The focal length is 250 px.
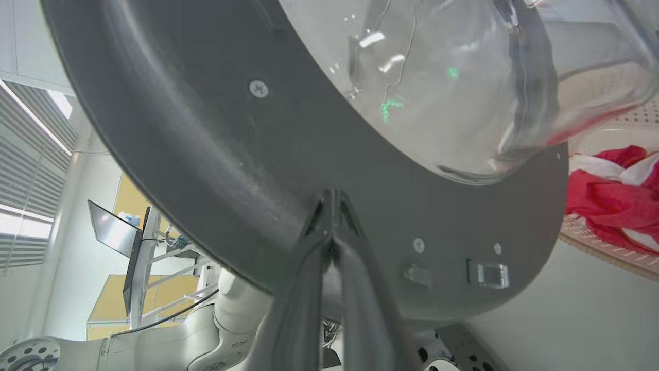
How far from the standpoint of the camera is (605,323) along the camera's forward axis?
1.300ft

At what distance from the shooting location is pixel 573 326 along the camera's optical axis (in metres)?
0.43

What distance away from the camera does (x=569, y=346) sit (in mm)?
430

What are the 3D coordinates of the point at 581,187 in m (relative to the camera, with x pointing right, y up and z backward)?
(0.403, -0.006, -0.384)

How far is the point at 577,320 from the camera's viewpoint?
428mm

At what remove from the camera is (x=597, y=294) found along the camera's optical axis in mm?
412

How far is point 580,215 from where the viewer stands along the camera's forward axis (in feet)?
1.26

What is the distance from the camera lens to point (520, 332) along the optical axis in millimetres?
497

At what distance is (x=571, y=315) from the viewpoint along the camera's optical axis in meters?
0.44

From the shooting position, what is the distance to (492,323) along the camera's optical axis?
0.54 meters

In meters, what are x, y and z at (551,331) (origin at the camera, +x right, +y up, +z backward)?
(0.426, -0.278, -0.457)
